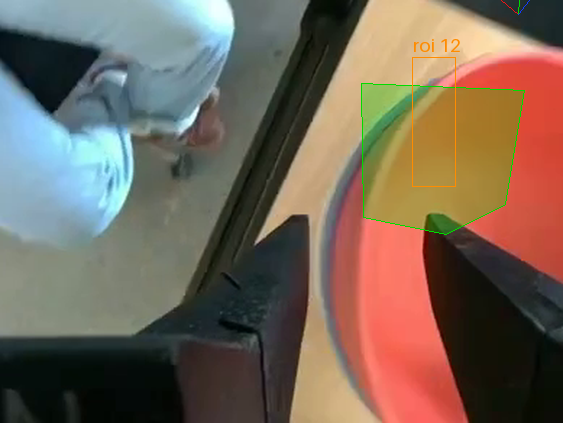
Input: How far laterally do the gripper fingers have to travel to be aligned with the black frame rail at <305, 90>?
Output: 2.9 cm left
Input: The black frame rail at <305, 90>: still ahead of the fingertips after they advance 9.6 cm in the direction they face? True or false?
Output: true
